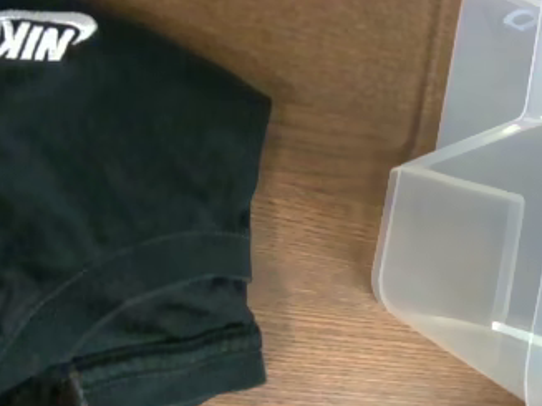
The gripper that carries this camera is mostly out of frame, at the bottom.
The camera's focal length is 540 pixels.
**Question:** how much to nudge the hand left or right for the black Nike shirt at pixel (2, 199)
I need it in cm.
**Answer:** 10.7 centimeters to the left.

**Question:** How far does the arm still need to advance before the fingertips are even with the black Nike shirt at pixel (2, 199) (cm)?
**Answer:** 7.8 centimeters.

